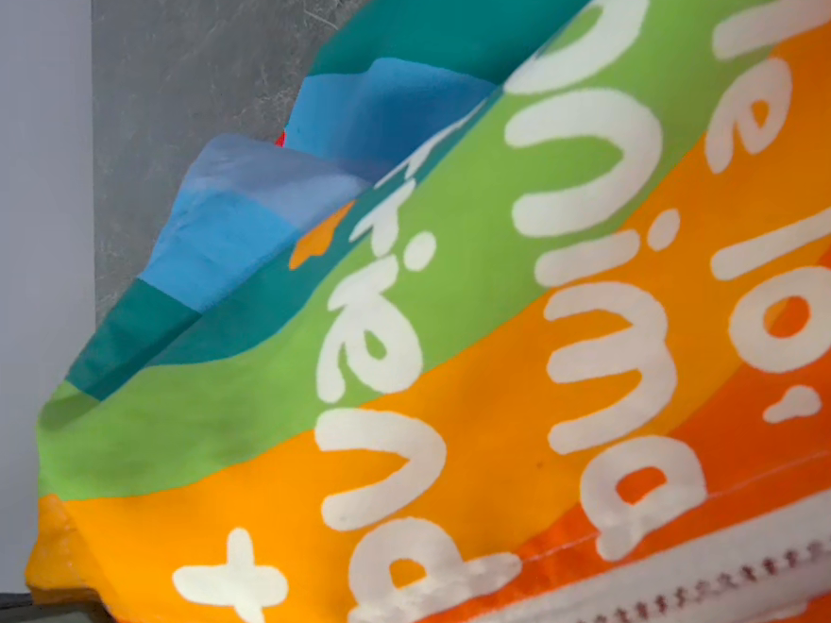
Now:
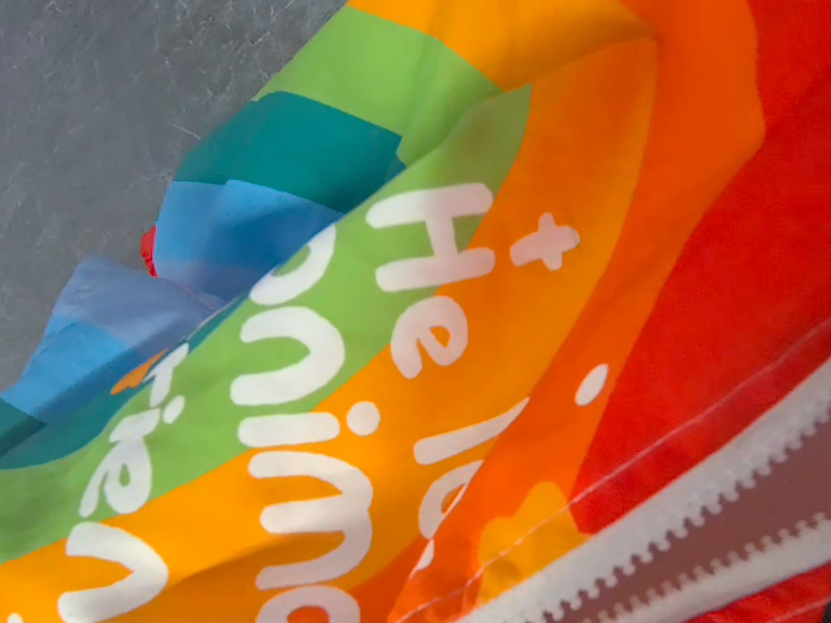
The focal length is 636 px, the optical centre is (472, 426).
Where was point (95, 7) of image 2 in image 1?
out of view
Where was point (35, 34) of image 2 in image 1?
out of view
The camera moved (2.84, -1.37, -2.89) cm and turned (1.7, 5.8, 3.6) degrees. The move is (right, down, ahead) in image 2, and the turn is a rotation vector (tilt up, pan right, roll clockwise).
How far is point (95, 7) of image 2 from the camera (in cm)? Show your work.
Same point in image 1: out of view, so can't triangulate
Estimated depth: about 39.2 cm
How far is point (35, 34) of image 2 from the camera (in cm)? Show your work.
Same point in image 1: out of view, so can't triangulate
Estimated depth: about 45.3 cm
